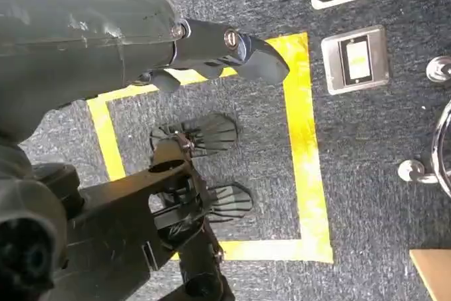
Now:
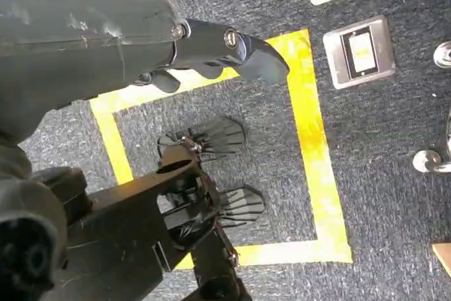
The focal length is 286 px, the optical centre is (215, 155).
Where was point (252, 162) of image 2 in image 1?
[243, 160]
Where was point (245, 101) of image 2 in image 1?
[240, 100]
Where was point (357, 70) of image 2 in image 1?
[352, 77]
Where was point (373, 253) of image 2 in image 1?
[353, 255]
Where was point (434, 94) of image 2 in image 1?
[423, 107]
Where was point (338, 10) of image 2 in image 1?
[338, 16]
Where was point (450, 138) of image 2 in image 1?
[435, 151]
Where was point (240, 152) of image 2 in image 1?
[231, 149]
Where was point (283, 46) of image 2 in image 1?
[281, 48]
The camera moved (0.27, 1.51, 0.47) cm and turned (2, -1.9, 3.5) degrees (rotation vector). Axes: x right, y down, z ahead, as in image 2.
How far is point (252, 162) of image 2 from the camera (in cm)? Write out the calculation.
Same point in image 1: (243, 160)
Lens distortion: small
With the camera's turn undone = (243, 160) rotated by (-2, 1.9, -3.5) degrees = (253, 168)
Disparity in y = 168 - 162 = 6 px, too small to triangulate
Depth ≈ 68.2 cm
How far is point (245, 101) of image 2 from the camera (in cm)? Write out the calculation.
Same point in image 1: (240, 100)
Lens distortion: small
With the camera's turn undone = (240, 100) rotated by (-2, 1.9, -3.5) degrees = (246, 108)
Disparity in y = 108 - 101 = 7 px, too small to triangulate
Depth ≈ 64.9 cm
